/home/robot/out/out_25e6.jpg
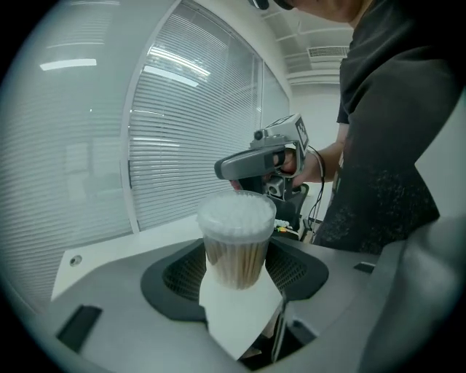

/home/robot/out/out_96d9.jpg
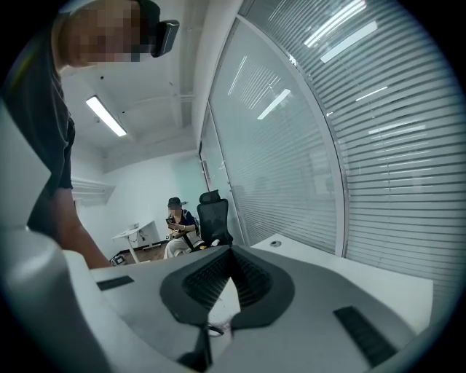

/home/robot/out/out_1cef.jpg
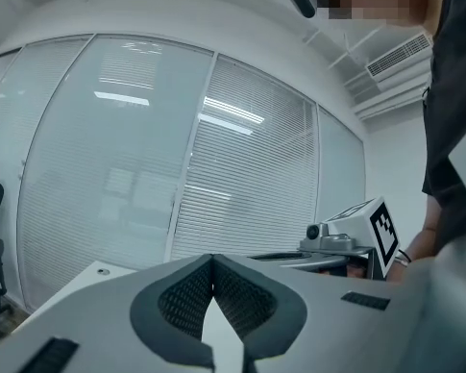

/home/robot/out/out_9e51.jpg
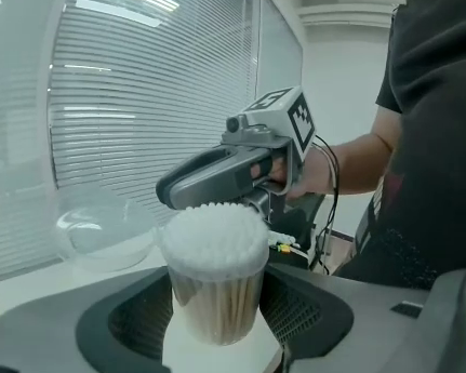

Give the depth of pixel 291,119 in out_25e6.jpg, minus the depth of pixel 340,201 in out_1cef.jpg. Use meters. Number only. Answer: -1.159
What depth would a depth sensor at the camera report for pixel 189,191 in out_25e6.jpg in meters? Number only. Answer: 0.623
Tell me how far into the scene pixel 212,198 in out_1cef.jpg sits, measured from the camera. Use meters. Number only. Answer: 0.829
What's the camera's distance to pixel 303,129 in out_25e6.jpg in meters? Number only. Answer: 0.176
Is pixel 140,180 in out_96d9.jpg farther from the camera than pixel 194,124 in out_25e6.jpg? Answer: Yes.
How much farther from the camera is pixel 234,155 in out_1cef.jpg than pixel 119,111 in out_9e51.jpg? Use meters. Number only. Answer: 0.478
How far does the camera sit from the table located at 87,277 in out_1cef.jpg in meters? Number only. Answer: 0.391
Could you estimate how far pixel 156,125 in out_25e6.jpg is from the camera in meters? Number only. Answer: 0.414
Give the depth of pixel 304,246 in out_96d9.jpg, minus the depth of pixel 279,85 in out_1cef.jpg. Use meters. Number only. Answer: -0.668
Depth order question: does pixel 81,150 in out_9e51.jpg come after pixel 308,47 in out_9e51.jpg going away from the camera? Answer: No.
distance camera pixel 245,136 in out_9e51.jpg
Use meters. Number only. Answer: 0.184
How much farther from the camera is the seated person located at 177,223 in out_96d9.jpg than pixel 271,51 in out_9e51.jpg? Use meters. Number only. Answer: 0.396
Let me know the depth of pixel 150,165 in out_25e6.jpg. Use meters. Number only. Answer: 0.439
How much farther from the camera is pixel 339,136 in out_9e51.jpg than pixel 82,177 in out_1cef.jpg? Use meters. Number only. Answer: 1.177
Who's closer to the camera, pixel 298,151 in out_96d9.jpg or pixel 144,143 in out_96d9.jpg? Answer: pixel 298,151 in out_96d9.jpg
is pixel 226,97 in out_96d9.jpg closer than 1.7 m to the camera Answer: Yes.
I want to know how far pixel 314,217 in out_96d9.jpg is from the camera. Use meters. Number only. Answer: 0.427
